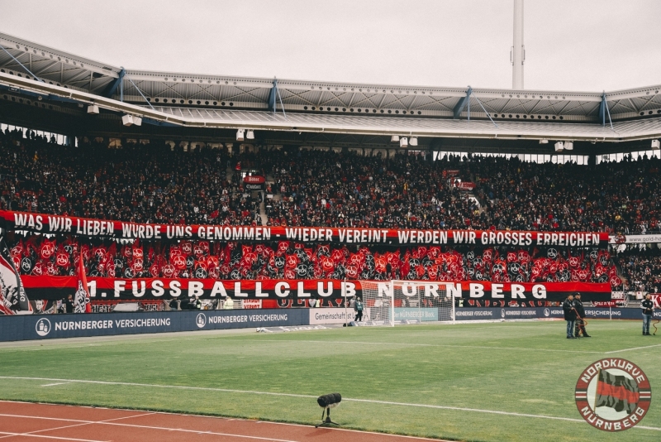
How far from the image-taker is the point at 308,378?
1642cm

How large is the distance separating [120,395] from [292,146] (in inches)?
1830

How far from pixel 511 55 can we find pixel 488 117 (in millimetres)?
6164

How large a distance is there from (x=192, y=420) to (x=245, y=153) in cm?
4637

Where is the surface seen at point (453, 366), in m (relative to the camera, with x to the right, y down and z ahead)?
(3.36, 3.98, 18.66)

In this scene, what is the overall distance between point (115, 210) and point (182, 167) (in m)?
8.60

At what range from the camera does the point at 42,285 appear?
3788cm

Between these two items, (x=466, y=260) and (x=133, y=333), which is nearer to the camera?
(x=133, y=333)

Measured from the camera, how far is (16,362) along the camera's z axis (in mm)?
20938

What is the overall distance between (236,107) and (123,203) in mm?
13417

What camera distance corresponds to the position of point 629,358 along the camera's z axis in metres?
19.7

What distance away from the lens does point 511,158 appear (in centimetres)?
6288

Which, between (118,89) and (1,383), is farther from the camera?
(118,89)

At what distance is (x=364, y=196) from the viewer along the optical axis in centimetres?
5638

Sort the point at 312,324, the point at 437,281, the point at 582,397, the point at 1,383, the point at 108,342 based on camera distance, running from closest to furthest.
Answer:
the point at 582,397
the point at 1,383
the point at 108,342
the point at 312,324
the point at 437,281

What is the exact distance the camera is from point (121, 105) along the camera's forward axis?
44.8m

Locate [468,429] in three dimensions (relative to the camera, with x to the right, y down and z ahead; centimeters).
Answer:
(214, 323, 1055)

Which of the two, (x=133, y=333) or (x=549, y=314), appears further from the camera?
(x=549, y=314)

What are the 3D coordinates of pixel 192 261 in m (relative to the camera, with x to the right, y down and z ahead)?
(-9.37, 2.79, 46.34)

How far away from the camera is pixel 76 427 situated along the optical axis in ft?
36.0

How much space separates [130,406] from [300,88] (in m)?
44.3

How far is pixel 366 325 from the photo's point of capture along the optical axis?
136 feet

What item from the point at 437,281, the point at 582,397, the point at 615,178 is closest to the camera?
the point at 582,397
